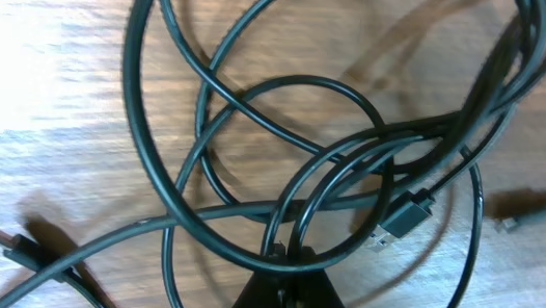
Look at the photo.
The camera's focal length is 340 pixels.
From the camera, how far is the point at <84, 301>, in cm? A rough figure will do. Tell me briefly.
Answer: Around 13cm.
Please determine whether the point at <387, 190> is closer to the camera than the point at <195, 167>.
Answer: yes
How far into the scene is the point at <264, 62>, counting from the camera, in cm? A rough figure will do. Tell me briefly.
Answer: Roughly 12cm from the viewpoint.
